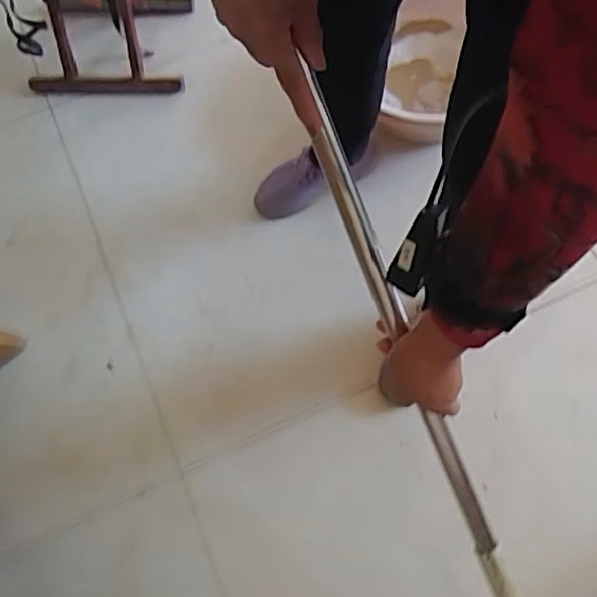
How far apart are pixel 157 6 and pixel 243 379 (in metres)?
0.869

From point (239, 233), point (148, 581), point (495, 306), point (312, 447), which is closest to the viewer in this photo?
point (495, 306)

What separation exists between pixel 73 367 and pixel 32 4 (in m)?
0.720

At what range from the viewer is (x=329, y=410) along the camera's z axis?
1.073 m

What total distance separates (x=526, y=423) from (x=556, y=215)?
30.18 inches

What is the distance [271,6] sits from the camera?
43.8cm

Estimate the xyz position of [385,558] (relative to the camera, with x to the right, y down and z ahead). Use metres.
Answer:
(0.137, 0.409, 1.002)

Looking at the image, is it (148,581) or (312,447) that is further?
(312,447)

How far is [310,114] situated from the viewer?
19.13 inches

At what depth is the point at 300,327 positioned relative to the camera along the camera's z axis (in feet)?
3.672

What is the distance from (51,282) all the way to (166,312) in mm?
223

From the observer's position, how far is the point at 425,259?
47.0 cm

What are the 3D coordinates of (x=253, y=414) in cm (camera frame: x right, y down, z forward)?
(-7.6, 19.5, 107.7)

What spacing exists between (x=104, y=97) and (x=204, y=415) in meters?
0.723

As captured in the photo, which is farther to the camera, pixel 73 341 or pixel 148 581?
pixel 73 341

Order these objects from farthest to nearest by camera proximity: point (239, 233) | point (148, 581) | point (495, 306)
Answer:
point (239, 233)
point (148, 581)
point (495, 306)

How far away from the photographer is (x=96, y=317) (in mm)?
1160

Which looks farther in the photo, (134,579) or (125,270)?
(125,270)

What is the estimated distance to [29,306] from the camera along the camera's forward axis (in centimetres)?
116.3

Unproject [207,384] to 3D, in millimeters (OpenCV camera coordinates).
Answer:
(-155, 146, 1097)

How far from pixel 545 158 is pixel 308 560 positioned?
83.9 cm

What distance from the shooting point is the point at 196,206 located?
4.028ft

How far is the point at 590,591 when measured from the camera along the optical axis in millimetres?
938
